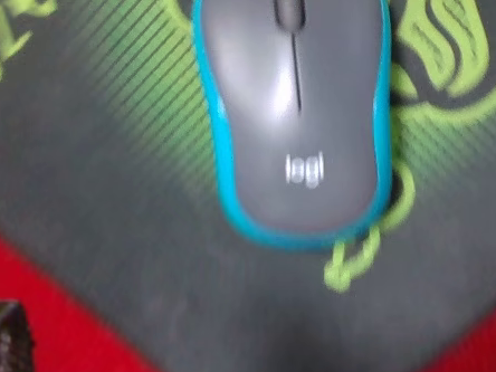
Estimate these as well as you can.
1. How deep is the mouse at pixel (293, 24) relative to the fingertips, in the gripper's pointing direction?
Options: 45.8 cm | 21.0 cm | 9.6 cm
9.6 cm
